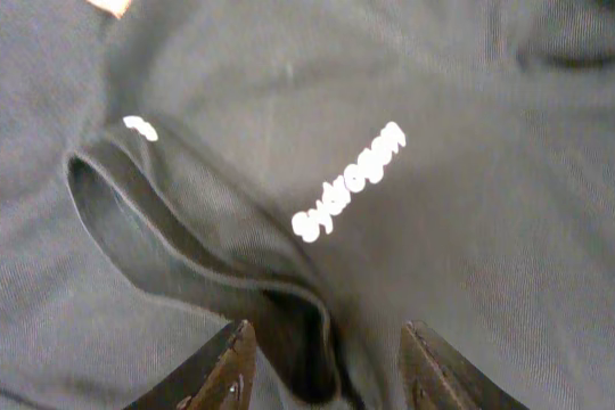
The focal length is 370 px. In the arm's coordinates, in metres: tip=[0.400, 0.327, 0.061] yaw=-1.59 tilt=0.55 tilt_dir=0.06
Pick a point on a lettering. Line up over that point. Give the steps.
Lettering: pixel (347, 181)
Going straight down, the gripper lands at: (332, 303)
Gap right in the picture ≈ 0.006 m
Gap up in the picture ≈ 0.053 m
Picture right, in the arm's axes = (cos(yaw), sin(yaw)) = (cos(-1.59), sin(-1.59)) = (-0.019, -1.000)
Picture up, in the arm's axes = (-sin(yaw), cos(yaw)) = (1.000, -0.019)
Move = gap right × picture right + gap up × picture up = 0.006 × (-0.019, -1.000) + 0.053 × (1.000, -0.019) = (0.053, -0.007) m
Goal = tip + move = (0.400, 0.327) + (0.053, -0.007) = (0.453, 0.320) m
Length of the move = √(0.053² + (-0.007)²) = 0.053 m
Lined up already (within 0.02 m)? 0.053 ≥ 0.02, so no
